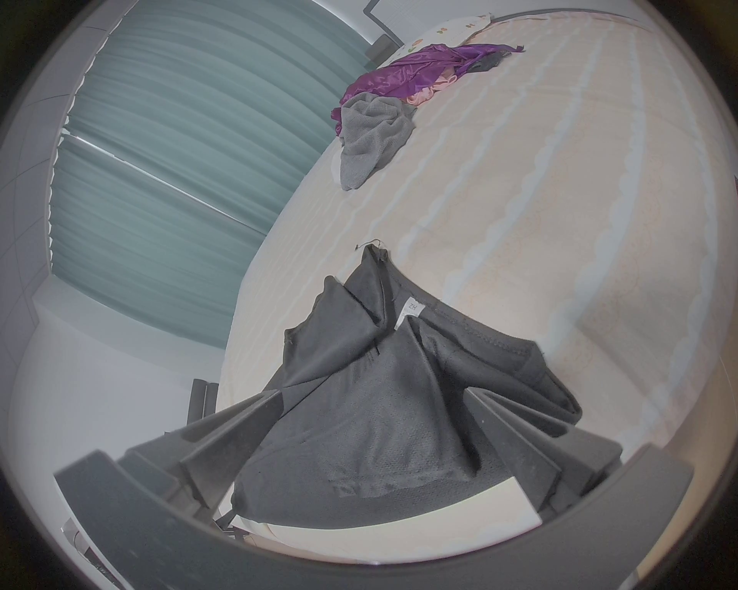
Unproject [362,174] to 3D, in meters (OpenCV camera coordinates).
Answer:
(-0.011, -0.223, 0.337)

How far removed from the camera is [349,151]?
33.7 centimetres

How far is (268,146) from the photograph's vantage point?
1133mm

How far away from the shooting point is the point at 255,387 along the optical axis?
0.377 m

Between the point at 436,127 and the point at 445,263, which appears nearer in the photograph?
the point at 445,263

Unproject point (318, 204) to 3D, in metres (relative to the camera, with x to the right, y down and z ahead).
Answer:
(-0.143, -0.259, 0.531)

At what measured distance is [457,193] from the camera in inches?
7.07

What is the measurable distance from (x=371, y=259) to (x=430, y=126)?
0.269 meters

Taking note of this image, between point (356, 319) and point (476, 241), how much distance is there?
13.3 cm

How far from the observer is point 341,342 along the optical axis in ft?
0.655

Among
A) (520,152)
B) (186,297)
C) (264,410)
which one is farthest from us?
(186,297)

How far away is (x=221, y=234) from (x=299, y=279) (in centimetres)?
153.3

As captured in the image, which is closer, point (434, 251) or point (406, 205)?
point (434, 251)

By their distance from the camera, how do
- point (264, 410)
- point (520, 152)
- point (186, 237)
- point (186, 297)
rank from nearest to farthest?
point (264, 410) → point (520, 152) → point (186, 237) → point (186, 297)

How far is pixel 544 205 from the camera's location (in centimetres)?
11.2

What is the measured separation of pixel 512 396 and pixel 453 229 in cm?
14.1

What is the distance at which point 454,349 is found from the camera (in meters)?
0.125

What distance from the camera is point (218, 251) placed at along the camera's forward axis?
146.6 cm

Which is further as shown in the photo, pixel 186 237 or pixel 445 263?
pixel 186 237

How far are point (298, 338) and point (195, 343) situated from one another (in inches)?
109.17

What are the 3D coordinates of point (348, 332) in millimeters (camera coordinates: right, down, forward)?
(-20, 38, 201)

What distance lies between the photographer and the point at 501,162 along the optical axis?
0.151 meters

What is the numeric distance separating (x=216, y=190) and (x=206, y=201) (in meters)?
0.123
